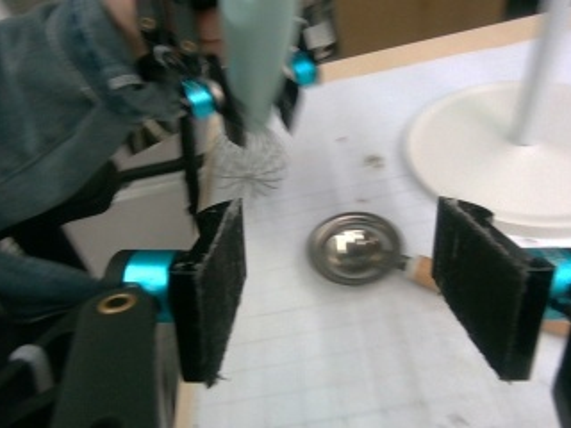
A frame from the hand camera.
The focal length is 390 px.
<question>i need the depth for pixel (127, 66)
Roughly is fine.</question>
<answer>29 centimetres.</answer>
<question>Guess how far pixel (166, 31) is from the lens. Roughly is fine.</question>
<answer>19 centimetres.</answer>
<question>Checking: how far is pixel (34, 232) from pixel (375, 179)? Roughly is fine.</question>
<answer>38 centimetres.</answer>
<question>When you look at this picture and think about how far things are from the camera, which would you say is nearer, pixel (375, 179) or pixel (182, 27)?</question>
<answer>Pixel (182, 27).</answer>
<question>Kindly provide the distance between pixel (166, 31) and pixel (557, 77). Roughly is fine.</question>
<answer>43 centimetres.</answer>
